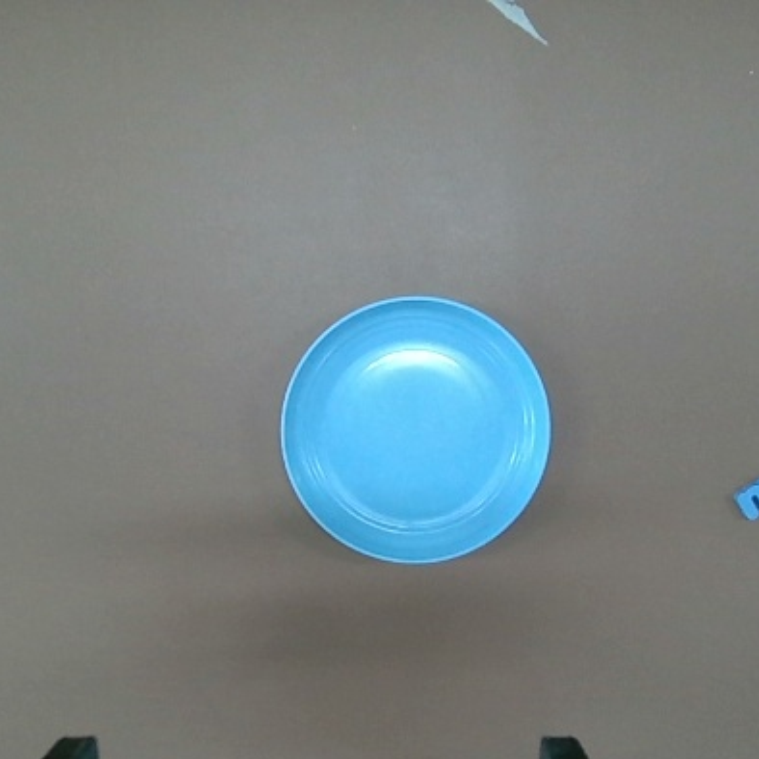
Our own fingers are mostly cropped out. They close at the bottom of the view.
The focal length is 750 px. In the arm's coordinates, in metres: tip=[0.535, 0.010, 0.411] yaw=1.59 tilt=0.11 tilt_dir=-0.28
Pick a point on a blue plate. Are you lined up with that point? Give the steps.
Blue plate: pixel (413, 428)
Going straight down, the gripper lands at: (372, 447)
Offset right in the picture ≈ 0.031 m
Offset up in the picture ≈ 0.013 m
Picture right, in the arm's axes = (cos(yaw), sin(yaw)) = (cos(1.59), sin(1.59)) = (-0.019, 1.000)
Picture up, in the arm's axes = (-sin(yaw), cos(yaw)) = (-1.000, -0.019)
Move = offset right * picture right + offset up * picture up = 0.031 * (-0.019, 1.000) + 0.013 * (-1.000, -0.019) = (-0.014, 0.031) m
New position = tip + move = (0.535, 0.010) + (-0.014, 0.031) = (0.521, 0.041) m
Length of the move = sqrt((-0.014)^2 + 0.031^2) = 0.034 m
Lined up (within 0.02 m)? 0.034 >= 0.02, so no
